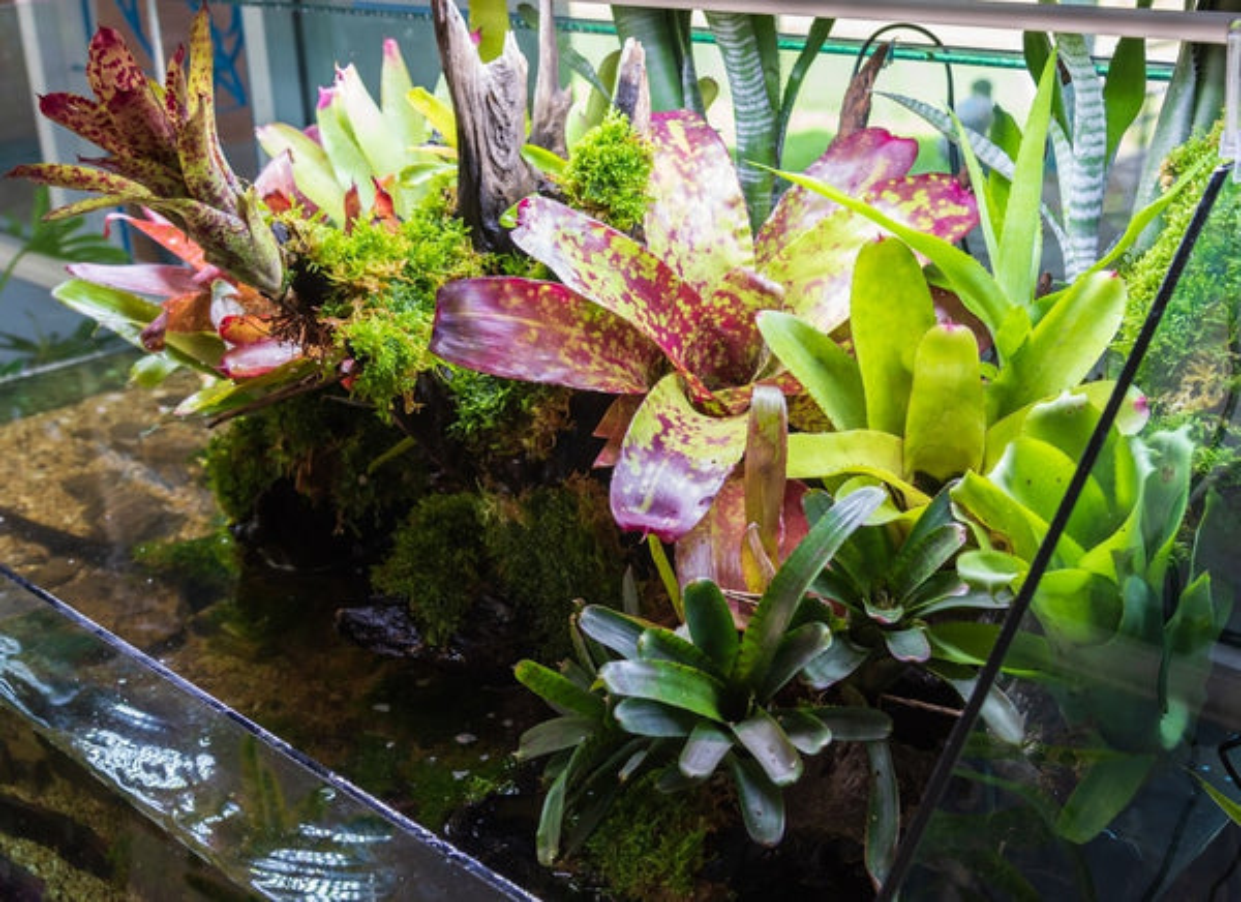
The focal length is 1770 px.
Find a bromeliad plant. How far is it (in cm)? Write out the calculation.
Location: (683, 303)
Endpoints: (493, 373), (915, 154)
Size in pixels = √((915 − 493)² + (373 − 154)²) = 475 px
Physical size ≈ 26.9 cm
Distance = focal length × physical size ÷ size in pixels = 1770 × 26.9 ÷ 475 = 100.2 cm
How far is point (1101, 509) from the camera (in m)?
0.757
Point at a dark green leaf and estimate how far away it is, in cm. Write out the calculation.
Location: (799, 582)
Endpoints: (737, 679), (865, 487)
Size in pixels = √((865 − 737)² + (679 − 487)²) = 231 px
Physical size ≈ 11.1 cm
Distance = focal length × physical size ÷ size in pixels = 1770 × 11.1 ÷ 231 = 85.1 cm
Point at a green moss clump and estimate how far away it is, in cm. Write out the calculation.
Location: (505, 559)
Endpoints: (371, 572), (621, 549)
Size in pixels = √((621 − 371)² + (572 − 549)²) = 251 px
Physical size ≈ 15.5 cm
Distance = focal length × physical size ÷ size in pixels = 1770 × 15.5 ÷ 251 = 109.3 cm
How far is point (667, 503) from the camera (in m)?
0.912
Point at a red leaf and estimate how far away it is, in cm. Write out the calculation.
Location: (540, 336)
Endpoints: (437, 311), (660, 363)
Size in pixels = √((660 − 437)² + (363 − 311)²) = 229 px
Physical size ≈ 12.6 cm
Distance = focal length × physical size ÷ size in pixels = 1770 × 12.6 ÷ 229 = 97.4 cm
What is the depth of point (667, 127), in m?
1.068
